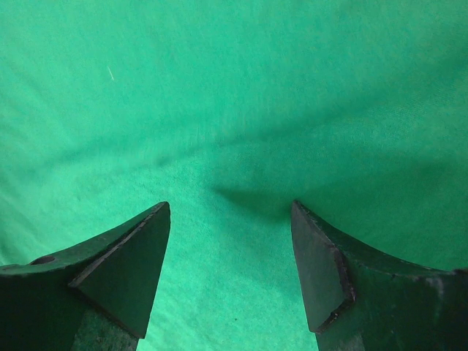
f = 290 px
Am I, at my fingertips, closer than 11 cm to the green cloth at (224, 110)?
yes
